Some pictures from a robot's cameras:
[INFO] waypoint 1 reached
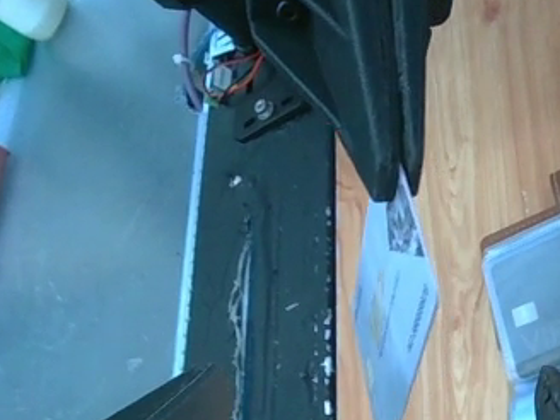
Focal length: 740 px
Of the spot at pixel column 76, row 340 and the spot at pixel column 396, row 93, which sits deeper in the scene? spot at pixel column 76, row 340
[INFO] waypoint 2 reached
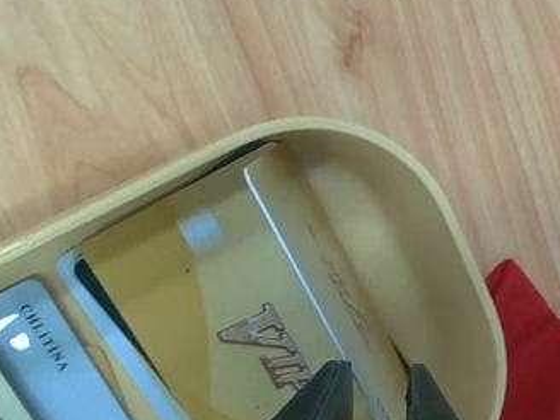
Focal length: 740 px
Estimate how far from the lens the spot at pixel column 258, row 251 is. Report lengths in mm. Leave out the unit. 197
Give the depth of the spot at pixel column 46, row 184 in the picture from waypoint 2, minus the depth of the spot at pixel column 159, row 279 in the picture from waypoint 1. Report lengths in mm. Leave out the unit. -341
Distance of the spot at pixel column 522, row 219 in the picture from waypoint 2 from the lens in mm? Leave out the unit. 222
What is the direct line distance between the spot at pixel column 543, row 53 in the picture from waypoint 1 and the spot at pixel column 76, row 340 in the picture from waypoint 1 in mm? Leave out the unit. 395
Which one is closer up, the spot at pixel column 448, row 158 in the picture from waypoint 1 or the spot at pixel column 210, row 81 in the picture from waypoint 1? spot at pixel column 448, row 158 in the picture from waypoint 1
